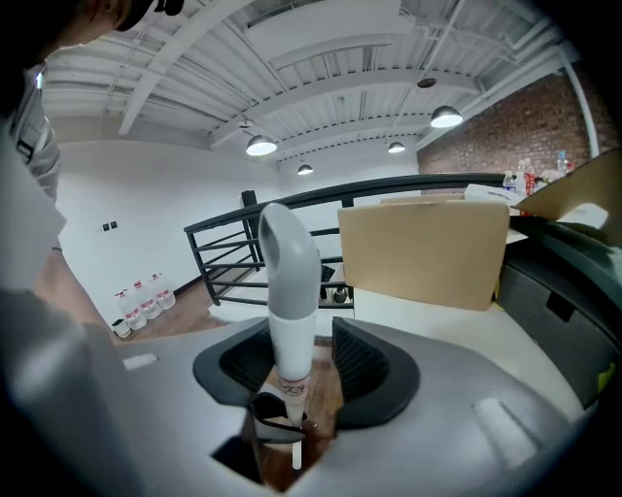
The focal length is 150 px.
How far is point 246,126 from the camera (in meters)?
1.970

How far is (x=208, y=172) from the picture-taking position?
2.676m

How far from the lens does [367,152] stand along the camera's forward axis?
191.94 inches

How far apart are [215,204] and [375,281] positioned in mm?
3569

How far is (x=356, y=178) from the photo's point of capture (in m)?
5.283

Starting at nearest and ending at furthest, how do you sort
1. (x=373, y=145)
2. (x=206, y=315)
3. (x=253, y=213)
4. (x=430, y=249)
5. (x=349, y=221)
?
(x=430, y=249) < (x=349, y=221) < (x=253, y=213) < (x=206, y=315) < (x=373, y=145)

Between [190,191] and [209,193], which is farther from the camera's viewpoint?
[209,193]

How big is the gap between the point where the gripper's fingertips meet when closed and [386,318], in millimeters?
133

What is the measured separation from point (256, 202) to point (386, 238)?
230.1 centimetres

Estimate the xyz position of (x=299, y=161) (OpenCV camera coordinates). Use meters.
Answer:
(-0.318, -3.437, 5.645)

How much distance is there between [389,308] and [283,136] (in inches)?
190.86

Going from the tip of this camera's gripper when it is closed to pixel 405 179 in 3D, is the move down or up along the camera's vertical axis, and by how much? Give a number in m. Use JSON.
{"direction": "up", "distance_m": 0.373}

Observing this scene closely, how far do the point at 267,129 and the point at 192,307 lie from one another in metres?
4.094

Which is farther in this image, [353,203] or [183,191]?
[183,191]

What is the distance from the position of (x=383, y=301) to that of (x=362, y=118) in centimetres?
481.8

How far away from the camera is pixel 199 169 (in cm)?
245.6

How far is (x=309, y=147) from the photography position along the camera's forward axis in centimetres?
495.1

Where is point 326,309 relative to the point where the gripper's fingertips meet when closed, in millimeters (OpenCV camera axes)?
(155, 470, 1003)

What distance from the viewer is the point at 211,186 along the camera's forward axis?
278.3 centimetres

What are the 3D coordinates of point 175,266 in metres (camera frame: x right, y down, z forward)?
(-2.290, 0.394, 2.023)

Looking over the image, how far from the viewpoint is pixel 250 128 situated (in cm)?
285.7

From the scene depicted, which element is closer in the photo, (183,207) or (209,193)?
(183,207)

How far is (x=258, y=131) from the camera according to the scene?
3.094m

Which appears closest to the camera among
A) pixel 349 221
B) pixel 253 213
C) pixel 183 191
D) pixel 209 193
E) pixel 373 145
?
pixel 349 221

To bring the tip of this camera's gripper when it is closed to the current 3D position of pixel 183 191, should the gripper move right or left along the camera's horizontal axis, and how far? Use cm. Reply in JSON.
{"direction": "left", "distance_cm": 230.3}

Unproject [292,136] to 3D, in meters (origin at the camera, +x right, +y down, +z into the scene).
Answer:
(-0.458, -3.204, 3.783)

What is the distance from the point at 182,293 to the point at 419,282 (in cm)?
310.4
